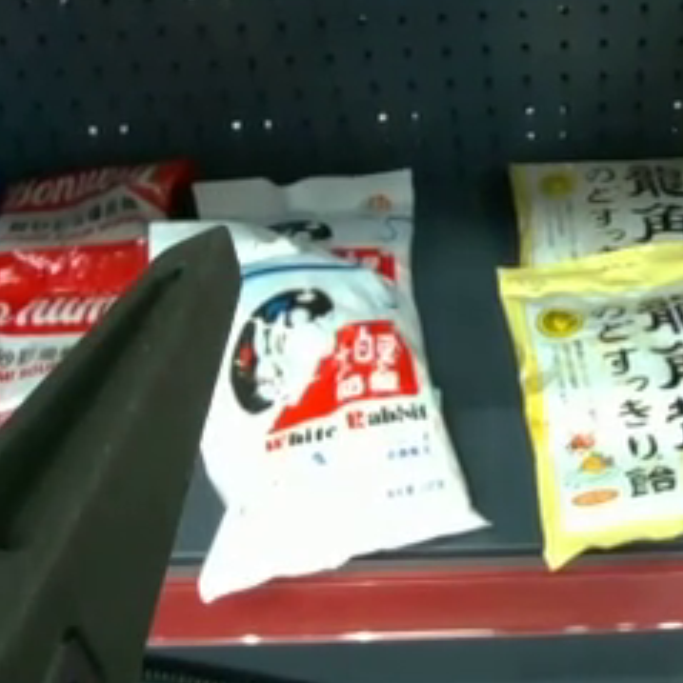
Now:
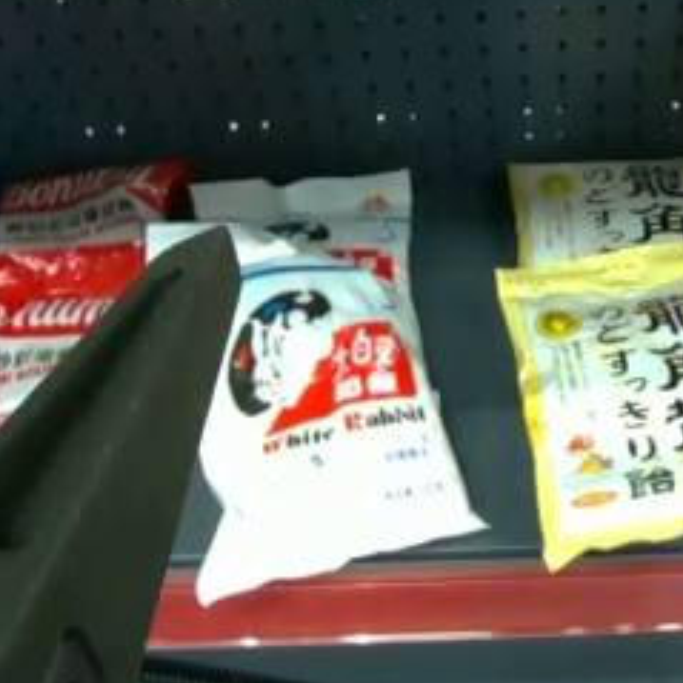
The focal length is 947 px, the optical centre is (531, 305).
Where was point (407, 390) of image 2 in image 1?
[408, 388]
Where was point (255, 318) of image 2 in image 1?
[257, 317]
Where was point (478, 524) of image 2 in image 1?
[479, 522]
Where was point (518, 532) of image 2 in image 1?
[519, 530]
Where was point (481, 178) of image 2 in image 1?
[483, 177]
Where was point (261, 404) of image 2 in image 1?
[263, 402]
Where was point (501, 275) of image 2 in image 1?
[503, 274]
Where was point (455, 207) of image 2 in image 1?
[457, 206]
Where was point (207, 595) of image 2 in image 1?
[209, 593]
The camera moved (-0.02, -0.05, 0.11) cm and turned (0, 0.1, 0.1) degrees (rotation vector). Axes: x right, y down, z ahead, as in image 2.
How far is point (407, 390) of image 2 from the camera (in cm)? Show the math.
In image 1: (408, 388)
Lens distortion: small
Corrected for the turn = (408, 388) rotated by (0, -0.1, -0.1) degrees = (406, 388)
Shift in y = 388 - 390 = -2 px, too small to triangulate
Estimated depth ≈ 41.5 cm
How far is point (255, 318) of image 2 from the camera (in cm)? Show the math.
In image 1: (257, 317)
Lens distortion: small
Corrected for the turn = (257, 317) rotated by (0, -0.1, -0.1) degrees = (255, 317)
Shift in y = 317 - 318 = -1 px, too small to triangulate
Estimated depth ≈ 41.7 cm
